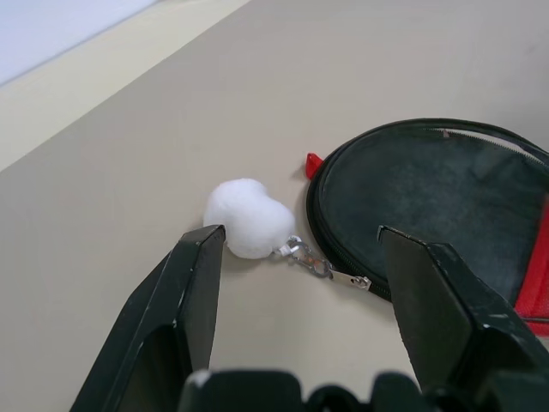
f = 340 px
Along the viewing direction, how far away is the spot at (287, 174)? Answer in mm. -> 257 mm
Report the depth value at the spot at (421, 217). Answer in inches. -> 8.3 in
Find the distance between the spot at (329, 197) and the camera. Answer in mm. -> 226 mm
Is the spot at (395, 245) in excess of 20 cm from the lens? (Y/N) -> N
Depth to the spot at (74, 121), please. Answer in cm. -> 36.5 cm
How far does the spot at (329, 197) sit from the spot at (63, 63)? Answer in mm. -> 472 mm
